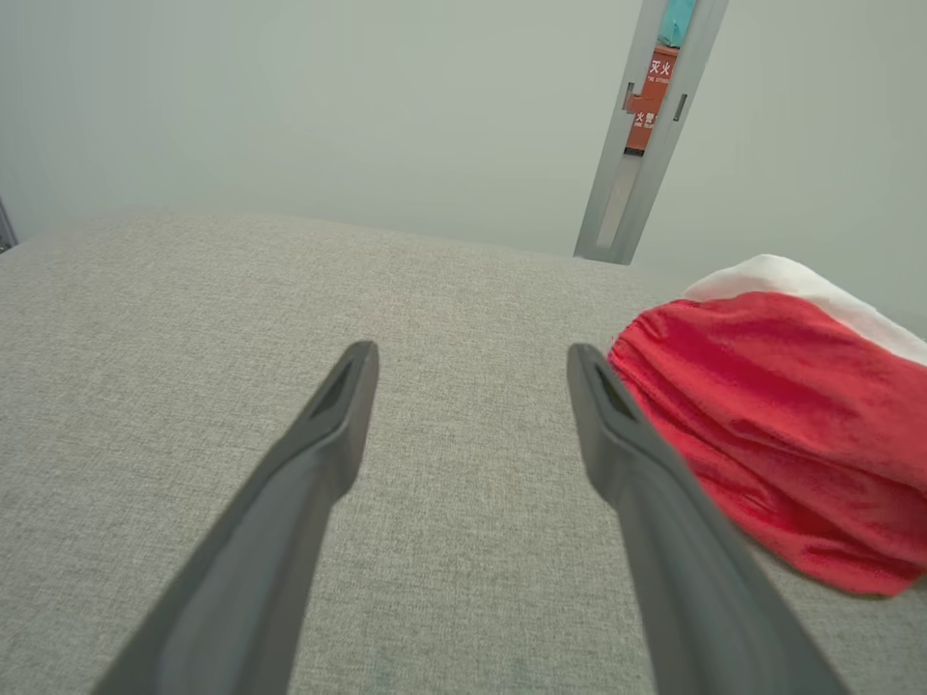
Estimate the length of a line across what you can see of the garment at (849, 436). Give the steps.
True size: about 11.3 cm
Endpoints: (780, 555), (910, 333)
Apparent size = sqrt((910 - 780)^2 + (555 - 333)^2) = 257 px
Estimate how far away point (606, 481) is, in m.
0.084
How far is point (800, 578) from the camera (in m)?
0.201
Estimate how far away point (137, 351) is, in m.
0.266
